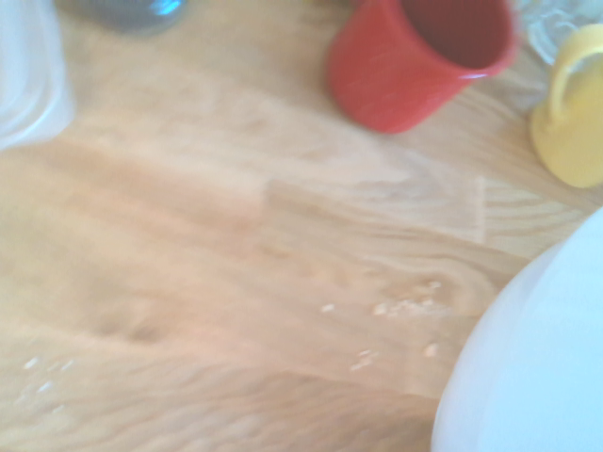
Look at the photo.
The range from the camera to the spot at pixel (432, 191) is 360 mm.
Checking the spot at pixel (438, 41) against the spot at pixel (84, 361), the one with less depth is the spot at pixel (84, 361).
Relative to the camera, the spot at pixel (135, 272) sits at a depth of 268 mm.
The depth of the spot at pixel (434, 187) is 362 mm.
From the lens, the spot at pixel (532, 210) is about 391 mm away.
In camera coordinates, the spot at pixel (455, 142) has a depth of 381 mm.
